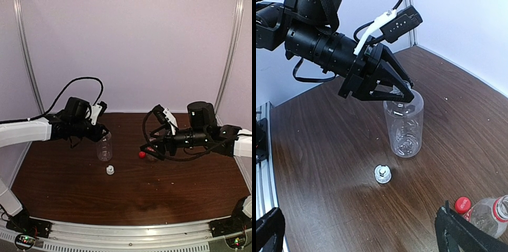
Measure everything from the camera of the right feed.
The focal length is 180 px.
To center the gripper on the plain bottle at (403, 129), go left or right?
right
Advance the TCP 400 mm along its approach direction: would it remain short of the plain bottle at (403, 129)?
no
